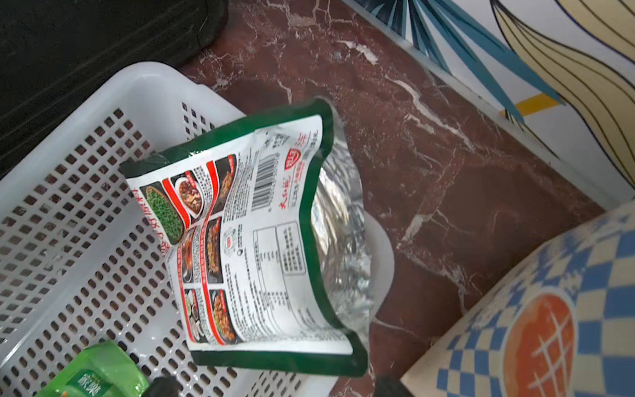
**Distance from camera to pixel (135, 229) minus distance to the bag at (604, 325): what is it? Tell me briefly.**
By about 17.3 centimeters.

**Does pixel (220, 149) lie beyond 40 centimeters of the camera? Reply YES or NO.**
NO

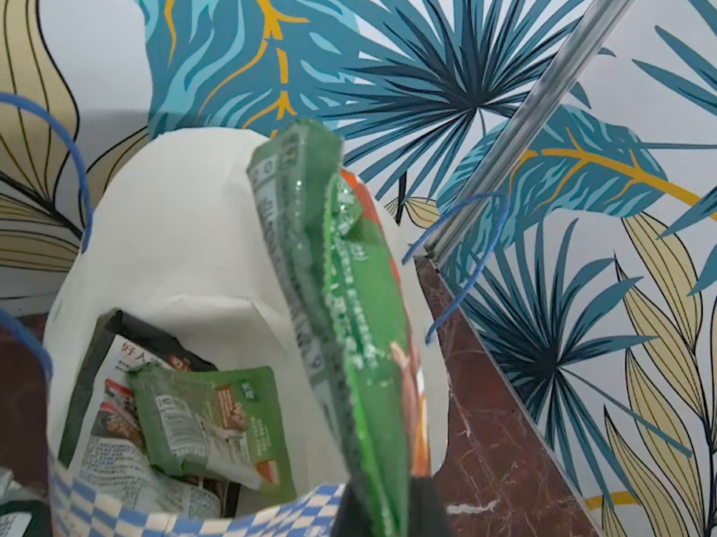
**Does the bag at (175, 236) lie beyond 20 centimeters of the camera? Reply YES or NO.**
YES

